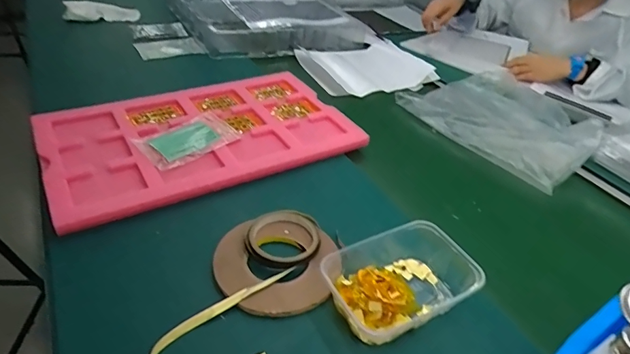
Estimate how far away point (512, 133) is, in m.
0.834
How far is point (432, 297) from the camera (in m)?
0.473
